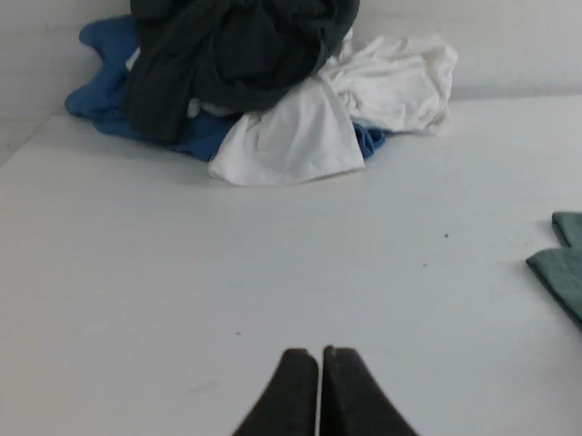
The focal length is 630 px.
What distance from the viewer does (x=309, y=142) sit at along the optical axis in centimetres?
57.9

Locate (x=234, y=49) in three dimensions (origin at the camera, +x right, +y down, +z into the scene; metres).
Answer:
(-0.053, -0.158, 0.599)

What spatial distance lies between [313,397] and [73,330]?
13.35 inches

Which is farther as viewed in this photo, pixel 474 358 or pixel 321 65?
pixel 321 65

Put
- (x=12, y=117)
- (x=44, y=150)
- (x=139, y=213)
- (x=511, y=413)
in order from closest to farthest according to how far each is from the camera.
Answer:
(x=511, y=413) → (x=139, y=213) → (x=44, y=150) → (x=12, y=117)

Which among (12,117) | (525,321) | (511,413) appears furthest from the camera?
(12,117)

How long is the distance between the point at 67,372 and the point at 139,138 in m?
0.37

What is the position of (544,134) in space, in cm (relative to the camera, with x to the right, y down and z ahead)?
(26.2, -8.6, 64.7)

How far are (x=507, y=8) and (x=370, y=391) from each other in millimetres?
712

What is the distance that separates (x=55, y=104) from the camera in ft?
2.59

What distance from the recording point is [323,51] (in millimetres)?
581

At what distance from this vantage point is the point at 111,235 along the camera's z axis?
0.51 metres

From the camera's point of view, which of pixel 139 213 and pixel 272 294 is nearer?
pixel 272 294

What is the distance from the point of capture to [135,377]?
0.36 m

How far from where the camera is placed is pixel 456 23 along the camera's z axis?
726 mm

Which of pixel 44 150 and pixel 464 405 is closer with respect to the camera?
pixel 464 405

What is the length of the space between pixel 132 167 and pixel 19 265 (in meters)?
0.18

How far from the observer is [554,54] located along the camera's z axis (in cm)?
74.0

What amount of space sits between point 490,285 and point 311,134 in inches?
9.23

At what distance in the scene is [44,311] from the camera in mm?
419

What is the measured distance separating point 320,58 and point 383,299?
26.4cm

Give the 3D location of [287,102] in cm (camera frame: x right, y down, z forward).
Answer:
(-0.3, -10.8, 59.2)

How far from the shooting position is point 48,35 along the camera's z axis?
0.75 metres
